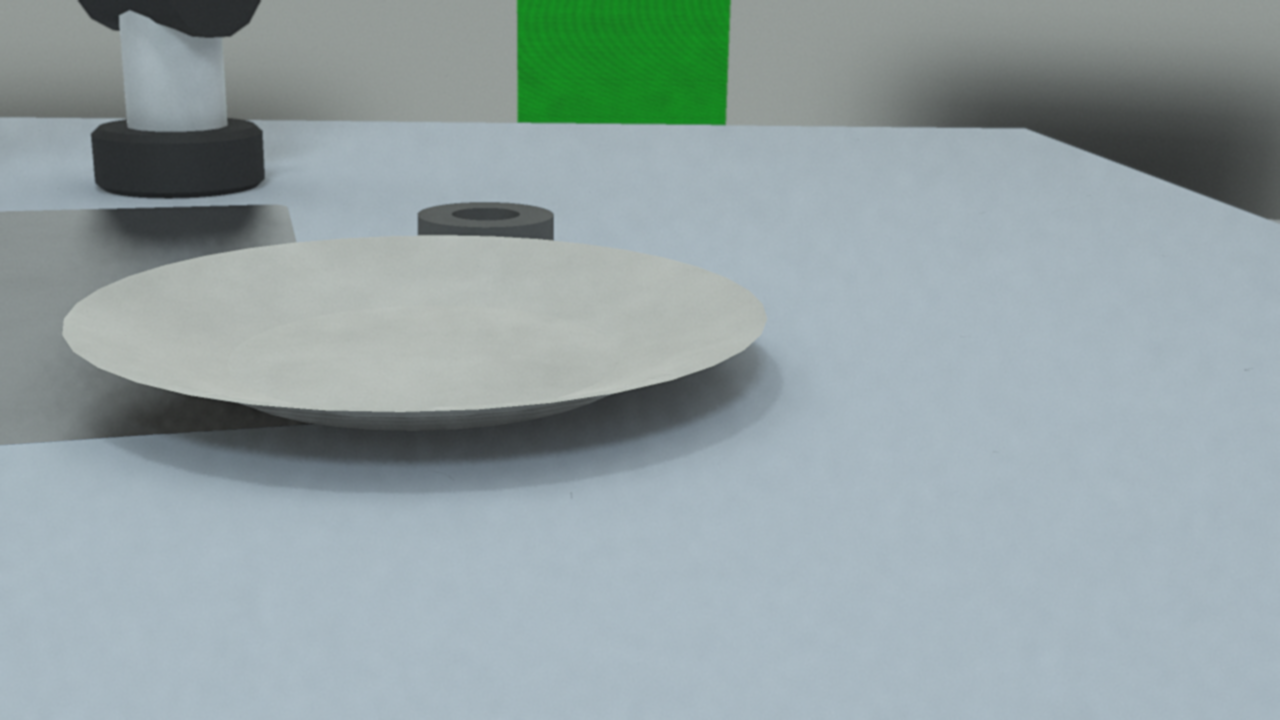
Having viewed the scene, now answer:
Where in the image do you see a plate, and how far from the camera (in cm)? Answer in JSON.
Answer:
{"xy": [415, 328], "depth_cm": 52.7}

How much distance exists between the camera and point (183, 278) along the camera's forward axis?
532mm

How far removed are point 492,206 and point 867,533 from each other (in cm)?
36.6

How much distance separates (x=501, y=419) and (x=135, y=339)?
0.132 metres

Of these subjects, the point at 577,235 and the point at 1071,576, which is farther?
the point at 577,235

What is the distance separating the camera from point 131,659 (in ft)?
0.961

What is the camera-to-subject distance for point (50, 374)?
1.564 ft

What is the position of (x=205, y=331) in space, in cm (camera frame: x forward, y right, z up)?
(50.1, -15.2, 1.0)

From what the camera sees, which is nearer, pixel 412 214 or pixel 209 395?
pixel 209 395

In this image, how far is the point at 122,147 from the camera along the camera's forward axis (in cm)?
78.2

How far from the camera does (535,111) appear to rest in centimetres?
368.2

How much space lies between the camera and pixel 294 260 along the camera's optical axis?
0.569 meters

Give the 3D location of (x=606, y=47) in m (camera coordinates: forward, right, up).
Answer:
(3.652, -0.086, 0.799)

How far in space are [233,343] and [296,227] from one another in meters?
0.233

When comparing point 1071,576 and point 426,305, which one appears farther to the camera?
point 426,305

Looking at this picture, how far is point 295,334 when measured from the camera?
0.515 meters

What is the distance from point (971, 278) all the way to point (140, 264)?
372 mm

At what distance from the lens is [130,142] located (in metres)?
0.780
